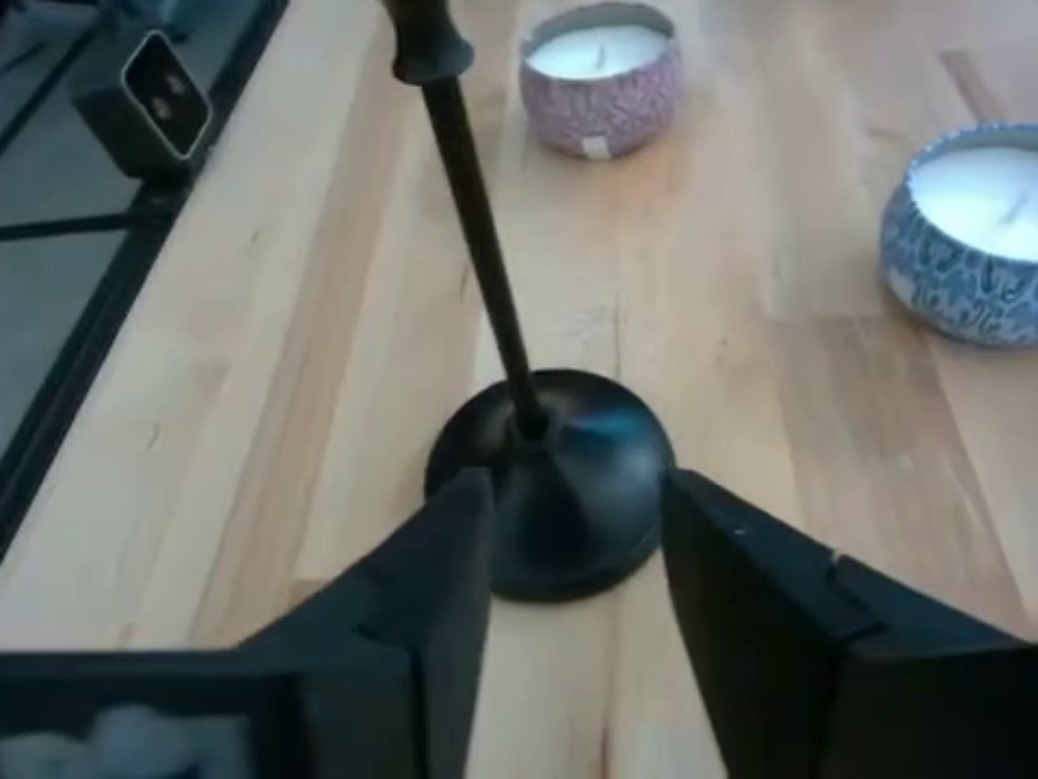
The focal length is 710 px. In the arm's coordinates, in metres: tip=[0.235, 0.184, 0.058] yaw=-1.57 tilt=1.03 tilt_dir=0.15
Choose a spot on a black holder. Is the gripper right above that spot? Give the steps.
Black holder: at (563, 433)
Spot straight below the gripper: (644, 654)
Offset right in the picture ≈ -0.013 m
Offset up in the picture ≈ 0.048 m
Picture right, in the arm's axes = (cos(yaw), sin(yaw)) = (cos(-1.57), sin(-1.57)) = (0.001, -1.000)
Picture up, in the arm's axes = (-sin(yaw), cos(yaw)) = (1.000, 0.001)
Move = offset right × picture right + offset up × picture up = -0.013 × (0.001, -1.000) + 0.048 × (1.000, 0.001) = (0.048, 0.013) m
Goal = tip + move = (0.235, 0.184) + (0.048, 0.013) = (0.283, 0.197) m
Distance to move = √(0.048² + 0.013²) = 0.050 m
Lined up (within 0.02 m)? 0.050 ≥ 0.02, so no
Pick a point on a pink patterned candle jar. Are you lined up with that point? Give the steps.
Pink patterned candle jar: at (602, 53)
Spot straight below the gripper: (644, 654)
Offset right in the picture ≈ 0.009 m (measured parallel to the ground, though from here the point appears left of the landing spot)
Offset up in the picture ≈ 0.212 m
Picture right, in the arm's axes = (cos(yaw), sin(yaw)) = (cos(-1.57), sin(-1.57)) = (0.001, -1.000)
Picture up, in the arm's axes = (-sin(yaw), cos(yaw)) = (1.000, 0.001)
Move = offset right × picture right + offset up × picture up = 0.009 × (0.001, -1.000) + 0.212 × (1.000, 0.001) = (0.212, -0.009) m
Goal = tip + move = (0.235, 0.184) + (0.212, -0.009) = (0.447, 0.175) m
Distance to move = √(0.212² + (-0.009)²) = 0.212 m
Lined up (within 0.02 m)? 0.212 ≥ 0.02, so no
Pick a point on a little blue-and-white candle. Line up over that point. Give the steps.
Little blue-and-white candle: at (1015, 202)
Spot straight below the gripper: (644, 654)
Offset right in the picture ≈ 0.113 m
Offset up in the picture ≈ 0.103 m
Picture right, in the arm's axes = (cos(yaw), sin(yaw)) = (cos(-1.57), sin(-1.57)) = (0.001, -1.000)
Picture up, in the arm's axes = (-sin(yaw), cos(yaw)) = (1.000, 0.001)
Move = offset right × picture right + offset up × picture up = 0.113 × (0.001, -1.000) + 0.103 × (1.000, 0.001) = (0.103, -0.113) m
Goal = tip + move = (0.235, 0.184) + (0.103, -0.113) = (0.338, 0.071) m
Distance to move = √(0.103² + (-0.113)²) = 0.153 m
Lined up before moving (within 0.02 m)? 0.153 ≥ 0.02, so no
